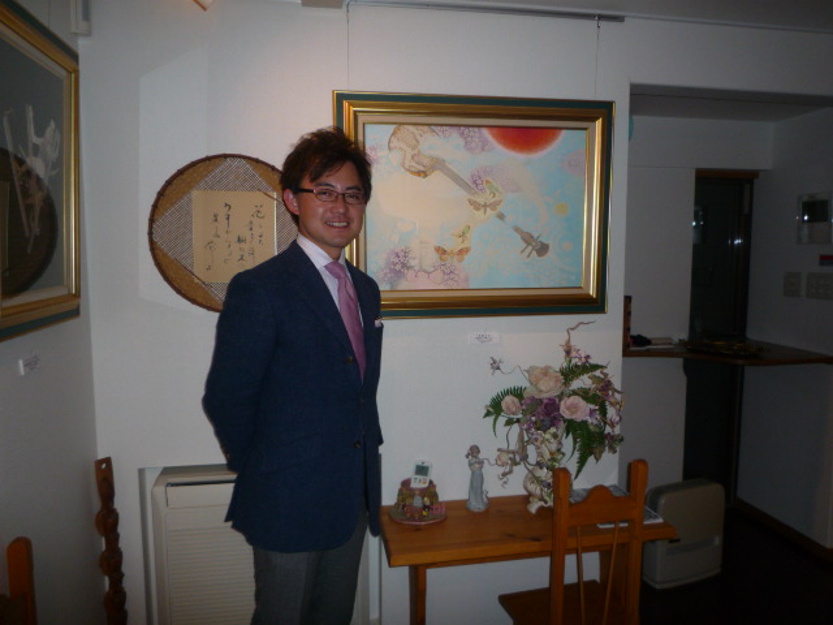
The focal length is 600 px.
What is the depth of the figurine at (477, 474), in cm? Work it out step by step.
Edges: (476, 444), (477, 512)
Physical size ≈ 22.1 cm
Size in pixels = √((477 − 476)² + (512 − 444)²) = 68 px
Depth = focal length × physical size ÷ size in pixels = 600 × 22.1 ÷ 68 = 195.0 cm
